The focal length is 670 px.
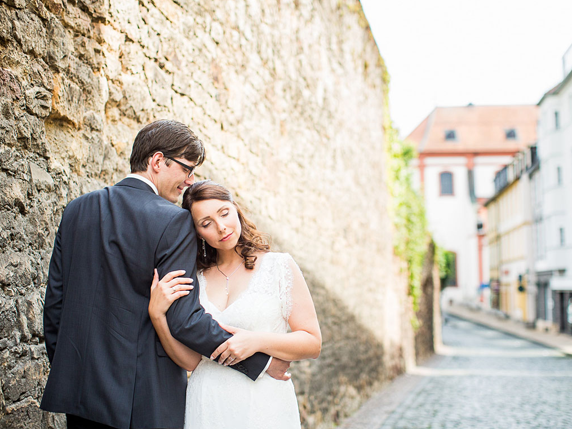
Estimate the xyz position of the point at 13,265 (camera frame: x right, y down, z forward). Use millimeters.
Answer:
(-1034, 195, 2564)

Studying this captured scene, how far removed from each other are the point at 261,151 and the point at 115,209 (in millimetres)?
3493

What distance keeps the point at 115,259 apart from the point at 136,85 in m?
1.78

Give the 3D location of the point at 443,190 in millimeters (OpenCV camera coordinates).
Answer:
(12385, -1858, 52261)

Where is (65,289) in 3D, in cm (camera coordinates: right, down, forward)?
(-71, 24, 218)

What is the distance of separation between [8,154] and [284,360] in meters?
1.31

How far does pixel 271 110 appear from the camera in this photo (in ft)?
19.6

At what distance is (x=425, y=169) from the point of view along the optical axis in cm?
5260

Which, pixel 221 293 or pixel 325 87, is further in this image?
pixel 325 87

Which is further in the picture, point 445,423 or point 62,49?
point 445,423

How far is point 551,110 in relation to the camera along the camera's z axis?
27342mm

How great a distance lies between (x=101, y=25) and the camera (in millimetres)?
3320

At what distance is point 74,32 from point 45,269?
43.6 inches

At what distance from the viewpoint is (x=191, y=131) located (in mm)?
2348

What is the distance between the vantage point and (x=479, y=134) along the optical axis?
55.0m

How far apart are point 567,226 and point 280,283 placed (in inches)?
1022

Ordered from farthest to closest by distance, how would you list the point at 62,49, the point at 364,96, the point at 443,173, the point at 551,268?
the point at 443,173 > the point at 551,268 > the point at 364,96 > the point at 62,49

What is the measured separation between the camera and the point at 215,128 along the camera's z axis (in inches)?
186

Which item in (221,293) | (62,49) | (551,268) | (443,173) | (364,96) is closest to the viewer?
(221,293)

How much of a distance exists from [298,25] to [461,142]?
4914 cm

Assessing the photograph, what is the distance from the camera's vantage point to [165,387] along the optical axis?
7.04 ft

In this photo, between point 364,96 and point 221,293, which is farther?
point 364,96

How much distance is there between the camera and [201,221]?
2.41 m
